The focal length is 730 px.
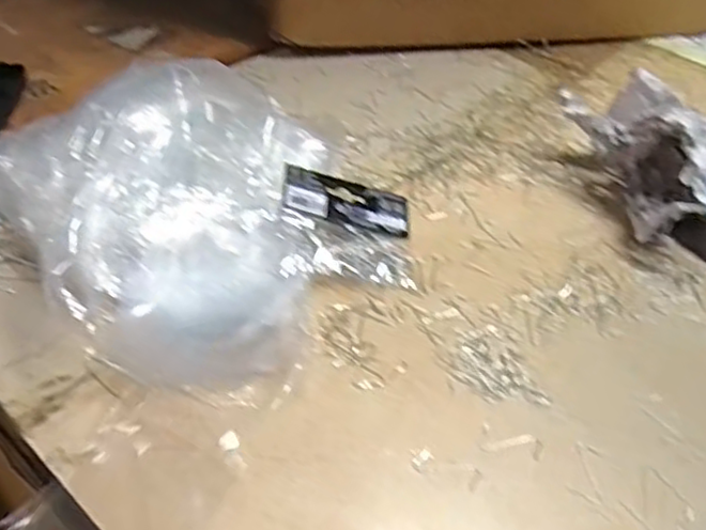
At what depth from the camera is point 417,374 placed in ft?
1.469

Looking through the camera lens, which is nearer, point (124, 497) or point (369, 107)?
point (124, 497)

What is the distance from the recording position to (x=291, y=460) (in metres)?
0.398

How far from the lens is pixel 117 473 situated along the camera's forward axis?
0.389 meters

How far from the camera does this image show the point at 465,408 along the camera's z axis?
1.411 ft

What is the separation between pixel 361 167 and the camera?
0.606 m

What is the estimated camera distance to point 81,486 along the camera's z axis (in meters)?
0.381

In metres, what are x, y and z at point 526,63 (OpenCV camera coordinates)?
(0.179, -0.208, 0.753)

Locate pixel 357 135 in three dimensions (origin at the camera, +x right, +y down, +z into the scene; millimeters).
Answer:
(4, -114, 641)

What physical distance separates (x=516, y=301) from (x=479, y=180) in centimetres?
14.1

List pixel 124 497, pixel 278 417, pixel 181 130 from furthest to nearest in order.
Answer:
pixel 181 130
pixel 278 417
pixel 124 497

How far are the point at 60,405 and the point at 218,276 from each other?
0.129 m

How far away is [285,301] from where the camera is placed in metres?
0.472

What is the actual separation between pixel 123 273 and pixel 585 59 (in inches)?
21.20

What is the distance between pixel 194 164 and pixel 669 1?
55.6cm

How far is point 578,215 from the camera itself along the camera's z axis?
568 millimetres

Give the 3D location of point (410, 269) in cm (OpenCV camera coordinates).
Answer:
(4.0, 0.3, 51.2)

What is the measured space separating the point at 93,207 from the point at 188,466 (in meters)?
0.180

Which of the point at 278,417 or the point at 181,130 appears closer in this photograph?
the point at 278,417

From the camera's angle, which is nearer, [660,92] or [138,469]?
[138,469]

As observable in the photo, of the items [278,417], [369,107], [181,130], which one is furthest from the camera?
[369,107]

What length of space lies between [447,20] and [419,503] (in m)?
0.517

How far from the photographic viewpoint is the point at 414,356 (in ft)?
1.498
